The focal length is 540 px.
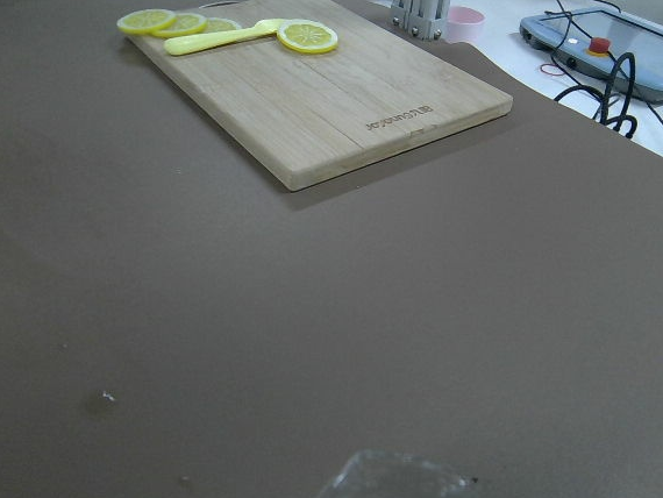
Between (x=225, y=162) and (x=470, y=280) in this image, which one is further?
(x=225, y=162)

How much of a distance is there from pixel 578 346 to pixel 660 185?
0.676 feet

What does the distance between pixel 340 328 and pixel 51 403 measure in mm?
144

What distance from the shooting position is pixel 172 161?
0.408 m

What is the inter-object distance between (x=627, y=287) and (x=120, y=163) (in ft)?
1.176

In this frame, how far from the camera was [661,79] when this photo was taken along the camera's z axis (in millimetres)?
756

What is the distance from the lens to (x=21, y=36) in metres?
0.562

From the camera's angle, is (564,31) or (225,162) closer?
(225,162)

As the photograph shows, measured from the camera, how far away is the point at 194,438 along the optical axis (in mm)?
244

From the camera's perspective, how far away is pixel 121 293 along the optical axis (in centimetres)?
30.7

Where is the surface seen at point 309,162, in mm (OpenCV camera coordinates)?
(-15, -62, 386)

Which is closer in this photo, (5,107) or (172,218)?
(172,218)

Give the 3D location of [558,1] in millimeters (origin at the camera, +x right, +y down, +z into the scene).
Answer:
(466, -506, 1094)

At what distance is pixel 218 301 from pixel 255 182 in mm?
118

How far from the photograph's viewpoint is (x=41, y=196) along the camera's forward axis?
1.209 feet

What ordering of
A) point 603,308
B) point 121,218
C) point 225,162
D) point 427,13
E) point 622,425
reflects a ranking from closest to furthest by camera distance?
point 622,425 < point 603,308 < point 121,218 < point 225,162 < point 427,13

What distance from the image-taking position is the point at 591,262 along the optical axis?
348 mm

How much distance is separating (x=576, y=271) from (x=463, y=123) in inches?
6.86

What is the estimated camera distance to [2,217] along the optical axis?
1.148 ft

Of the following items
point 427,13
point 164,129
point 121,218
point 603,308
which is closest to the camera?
point 603,308

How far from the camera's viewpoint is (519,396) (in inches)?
10.56

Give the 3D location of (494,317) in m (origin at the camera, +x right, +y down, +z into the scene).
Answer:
(0.094, 0.039, 0.307)

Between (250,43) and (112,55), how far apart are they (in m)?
0.136
